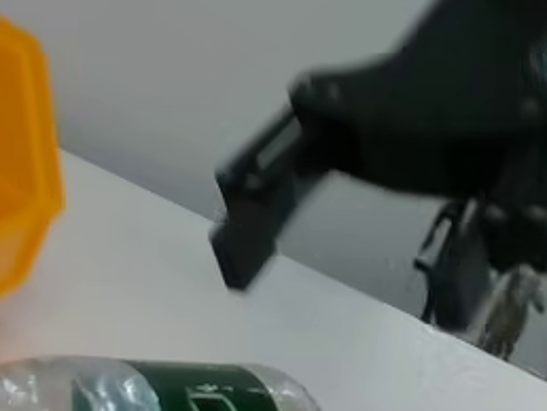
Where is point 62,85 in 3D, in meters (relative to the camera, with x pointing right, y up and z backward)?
(-0.147, 0.084, -0.896)

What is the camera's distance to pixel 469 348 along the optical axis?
0.80 meters

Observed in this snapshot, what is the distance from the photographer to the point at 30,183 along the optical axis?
52.5 centimetres

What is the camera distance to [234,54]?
0.87m

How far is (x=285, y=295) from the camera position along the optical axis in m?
0.75

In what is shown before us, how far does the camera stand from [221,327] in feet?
2.17

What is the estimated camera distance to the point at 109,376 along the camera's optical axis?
40.3 centimetres

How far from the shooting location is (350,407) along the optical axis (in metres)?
0.63

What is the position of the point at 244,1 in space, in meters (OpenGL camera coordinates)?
(-0.019, 0.138, -0.863)

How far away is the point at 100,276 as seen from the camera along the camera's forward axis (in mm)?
656

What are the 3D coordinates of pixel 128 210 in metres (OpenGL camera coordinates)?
(-0.088, -0.003, -0.779)

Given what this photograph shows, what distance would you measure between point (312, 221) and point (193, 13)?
163 millimetres

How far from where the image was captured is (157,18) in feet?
2.87
